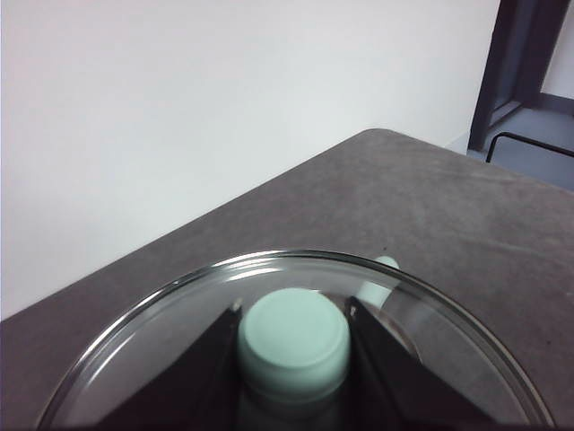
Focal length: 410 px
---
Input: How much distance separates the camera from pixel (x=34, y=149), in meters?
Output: That's 0.503 m.
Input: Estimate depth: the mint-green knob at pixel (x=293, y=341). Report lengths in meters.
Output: Close to 0.100 m.
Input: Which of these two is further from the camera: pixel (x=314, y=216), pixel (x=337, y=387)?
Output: Looks like pixel (x=314, y=216).
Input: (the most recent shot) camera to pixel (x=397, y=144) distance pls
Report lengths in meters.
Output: Its depth is about 0.945 m.
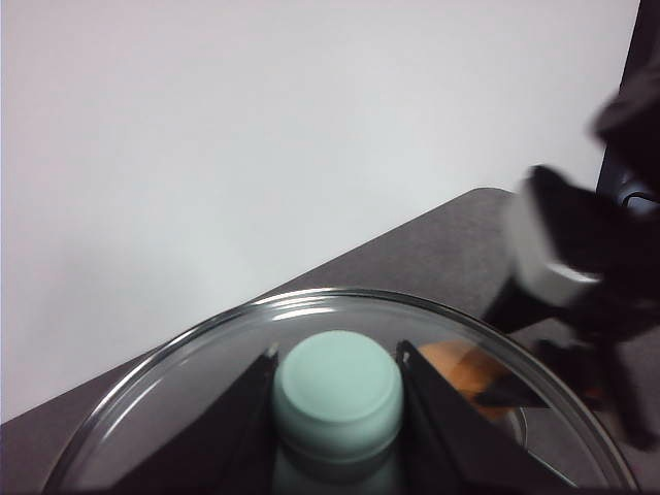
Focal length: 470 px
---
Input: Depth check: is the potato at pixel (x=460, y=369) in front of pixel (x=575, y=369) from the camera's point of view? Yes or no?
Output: yes
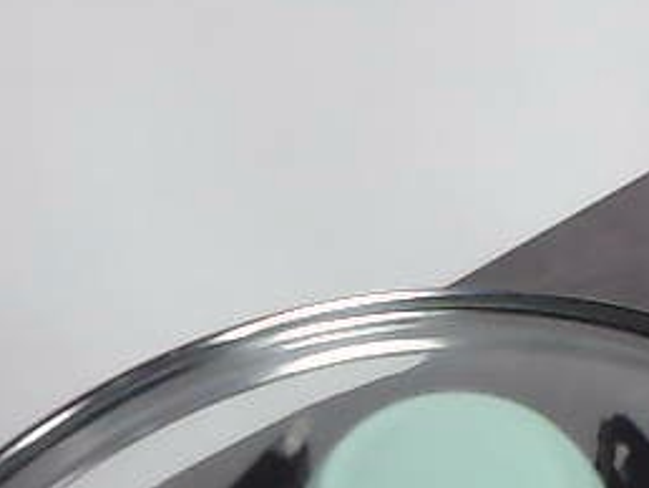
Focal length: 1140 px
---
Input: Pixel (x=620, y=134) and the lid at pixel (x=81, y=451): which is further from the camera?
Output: Probably pixel (x=620, y=134).
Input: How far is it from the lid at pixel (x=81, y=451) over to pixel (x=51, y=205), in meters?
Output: 0.528 m or so.
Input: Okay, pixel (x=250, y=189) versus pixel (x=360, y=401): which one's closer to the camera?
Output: The nearer one is pixel (x=360, y=401).
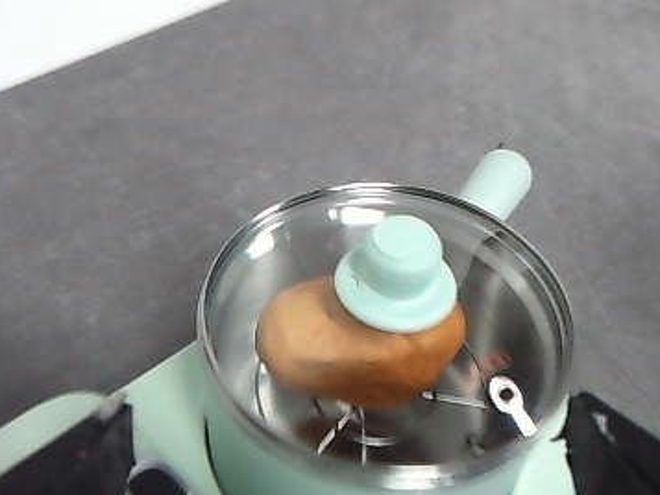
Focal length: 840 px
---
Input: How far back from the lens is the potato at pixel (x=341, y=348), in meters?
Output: I'd say 0.352 m.
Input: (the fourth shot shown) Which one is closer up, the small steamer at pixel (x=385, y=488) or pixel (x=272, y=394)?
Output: It looks like the small steamer at pixel (x=385, y=488) is nearer.
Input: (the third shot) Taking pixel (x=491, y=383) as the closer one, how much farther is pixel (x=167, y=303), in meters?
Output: 0.585 m farther.
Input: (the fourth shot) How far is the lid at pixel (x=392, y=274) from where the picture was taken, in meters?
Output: 0.328 m, roughly.
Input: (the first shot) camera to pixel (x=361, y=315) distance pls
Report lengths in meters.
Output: Looks like 0.107 m.
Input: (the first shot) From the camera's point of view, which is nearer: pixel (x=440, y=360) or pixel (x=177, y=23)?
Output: The nearer one is pixel (x=440, y=360).
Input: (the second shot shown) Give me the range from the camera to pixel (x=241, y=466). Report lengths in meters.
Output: It's about 0.085 m away.
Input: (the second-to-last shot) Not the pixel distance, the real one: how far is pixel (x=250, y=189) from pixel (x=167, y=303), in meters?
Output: Approximately 0.090 m.
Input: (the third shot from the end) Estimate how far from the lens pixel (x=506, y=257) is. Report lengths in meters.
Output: Estimated at 0.841 m.
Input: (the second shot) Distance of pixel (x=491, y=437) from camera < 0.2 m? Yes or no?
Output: yes
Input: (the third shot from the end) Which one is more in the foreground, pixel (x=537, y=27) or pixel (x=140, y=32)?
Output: That would be pixel (x=140, y=32).
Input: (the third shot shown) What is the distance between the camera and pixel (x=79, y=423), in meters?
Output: 0.171 m.
